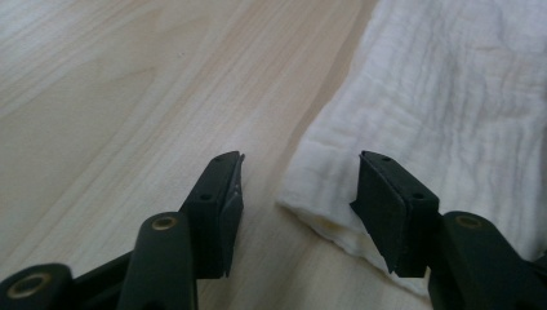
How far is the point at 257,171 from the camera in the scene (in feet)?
0.385

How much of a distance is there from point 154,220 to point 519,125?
0.191 metres

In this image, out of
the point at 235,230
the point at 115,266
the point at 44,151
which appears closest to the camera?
the point at 115,266

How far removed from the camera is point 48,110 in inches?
4.42

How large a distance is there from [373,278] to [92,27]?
16.6cm

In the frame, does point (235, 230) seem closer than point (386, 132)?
Yes

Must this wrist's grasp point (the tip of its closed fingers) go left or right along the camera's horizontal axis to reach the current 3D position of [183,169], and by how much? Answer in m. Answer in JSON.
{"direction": "left", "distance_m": 0.046}

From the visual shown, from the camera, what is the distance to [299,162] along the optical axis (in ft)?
0.388

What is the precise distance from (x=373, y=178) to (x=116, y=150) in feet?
0.316

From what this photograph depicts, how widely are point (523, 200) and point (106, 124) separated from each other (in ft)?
0.642

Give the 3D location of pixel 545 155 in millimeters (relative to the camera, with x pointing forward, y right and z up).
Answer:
(150, 147, 0)

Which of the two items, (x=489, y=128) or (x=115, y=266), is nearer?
(x=115, y=266)

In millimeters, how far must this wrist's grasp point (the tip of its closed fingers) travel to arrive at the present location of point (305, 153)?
11

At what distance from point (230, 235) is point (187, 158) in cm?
4.8

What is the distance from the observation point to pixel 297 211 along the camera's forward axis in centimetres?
11.0

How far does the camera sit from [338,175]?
0.382ft

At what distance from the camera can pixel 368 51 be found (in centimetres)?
14.6

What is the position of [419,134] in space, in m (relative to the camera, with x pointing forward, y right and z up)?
(0.132, 0.069, 0.010)

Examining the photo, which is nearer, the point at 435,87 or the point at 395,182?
the point at 395,182

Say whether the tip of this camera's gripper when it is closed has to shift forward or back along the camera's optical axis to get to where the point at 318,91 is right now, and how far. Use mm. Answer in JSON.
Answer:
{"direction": "forward", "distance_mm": 25}

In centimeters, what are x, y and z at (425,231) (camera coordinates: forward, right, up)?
(6.8, 3.7, -1.9)

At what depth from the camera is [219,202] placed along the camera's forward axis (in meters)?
0.071

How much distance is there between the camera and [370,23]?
0.518 ft

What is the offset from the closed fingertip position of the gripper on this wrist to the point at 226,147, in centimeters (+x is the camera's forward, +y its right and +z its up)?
(0.5, -3.0, 1.1)

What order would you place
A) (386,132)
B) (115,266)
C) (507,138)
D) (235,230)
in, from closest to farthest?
1. (115,266)
2. (235,230)
3. (386,132)
4. (507,138)

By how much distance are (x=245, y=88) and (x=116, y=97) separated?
56 mm

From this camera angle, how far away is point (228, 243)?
3.01 inches
